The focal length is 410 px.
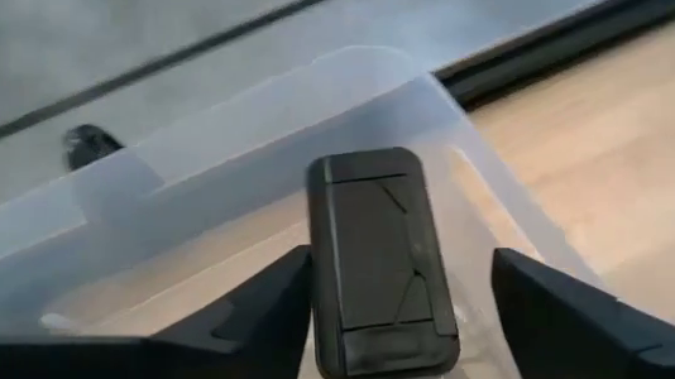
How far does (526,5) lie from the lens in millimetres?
1426

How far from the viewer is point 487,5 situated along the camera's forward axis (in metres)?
1.46

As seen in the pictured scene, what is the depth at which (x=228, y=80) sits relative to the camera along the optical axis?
1.49m

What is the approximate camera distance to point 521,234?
18.2cm

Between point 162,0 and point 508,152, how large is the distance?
76.37 inches

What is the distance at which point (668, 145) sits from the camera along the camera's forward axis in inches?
7.43

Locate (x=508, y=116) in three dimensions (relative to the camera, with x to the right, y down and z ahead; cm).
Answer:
(9.0, -3.8, 21.2)

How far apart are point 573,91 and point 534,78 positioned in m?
0.02

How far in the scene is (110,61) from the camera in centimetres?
164.4

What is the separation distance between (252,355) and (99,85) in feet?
5.96

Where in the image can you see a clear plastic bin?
(365,85)

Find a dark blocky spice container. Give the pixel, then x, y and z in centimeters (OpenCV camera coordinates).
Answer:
(381, 264), at (1.0, 1.7, 9.1)

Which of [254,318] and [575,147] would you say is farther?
[575,147]

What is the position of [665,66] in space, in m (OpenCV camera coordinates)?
(0.175, -0.066, 0.209)

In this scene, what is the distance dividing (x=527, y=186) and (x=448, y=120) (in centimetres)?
5.3

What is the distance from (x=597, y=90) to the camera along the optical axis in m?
0.21

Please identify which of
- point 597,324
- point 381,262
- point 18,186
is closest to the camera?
point 597,324

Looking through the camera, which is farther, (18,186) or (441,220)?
(18,186)

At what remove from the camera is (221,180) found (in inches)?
7.85
